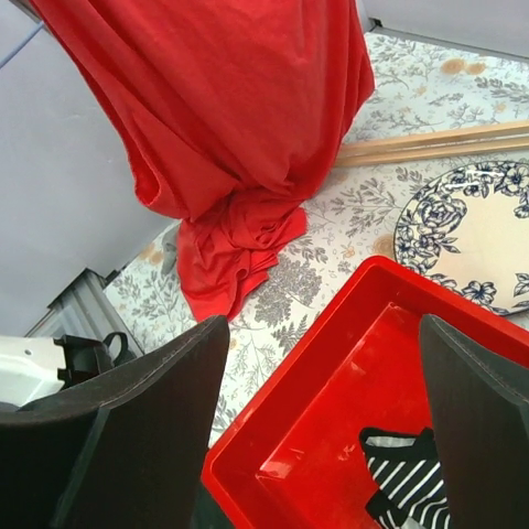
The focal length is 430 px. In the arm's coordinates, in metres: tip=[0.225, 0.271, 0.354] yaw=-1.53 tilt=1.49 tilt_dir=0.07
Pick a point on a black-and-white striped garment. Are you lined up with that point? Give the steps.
Black-and-white striped garment: pixel (403, 462)
Where the gripper would land if lowered vertically: (457, 479)
Error right in the image ≈ -0.025 m
Error up in the image ≈ -0.003 m
Image right, in the arm's axes = (cos(yaw), sin(yaw)) = (cos(-1.53), sin(-1.53)) = (0.041, -0.999)
Image up, in the arm's axes = (-sin(yaw), cos(yaw)) = (0.999, 0.041)
Move = error right × image right + error up × image up = -0.025 × (0.041, -0.999) + (-0.003) × (0.999, 0.041) = (-0.004, 0.025) m
New position = tip + move = (0.225, 0.271) + (-0.004, 0.025) = (0.221, 0.296) m
Distance to move = √((-0.004)² + 0.025²) = 0.025 m
Lined up (within 0.02 m)? 0.025 ≥ 0.02, so no
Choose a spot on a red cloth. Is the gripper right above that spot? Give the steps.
Red cloth: pixel (231, 98)
Where the gripper would land if lowered vertically: (457, 479)
Error right in the image ≈ -0.141 m
Error up in the image ≈ 0.336 m
Image right, in the arm's axes = (cos(yaw), sin(yaw)) = (cos(-1.53), sin(-1.53)) = (0.041, -0.999)
Image up, in the arm's axes = (-sin(yaw), cos(yaw)) = (0.999, 0.041)
Move = error right × image right + error up × image up = -0.141 × (0.041, -0.999) + 0.336 × (0.999, 0.041) = (0.330, 0.155) m
New position = tip + move = (0.225, 0.271) + (0.330, 0.155) = (0.555, 0.426) m
Distance to move = √(0.330² + 0.155²) = 0.365 m
Lined up (within 0.02 m)? 0.365 ≥ 0.02, so no
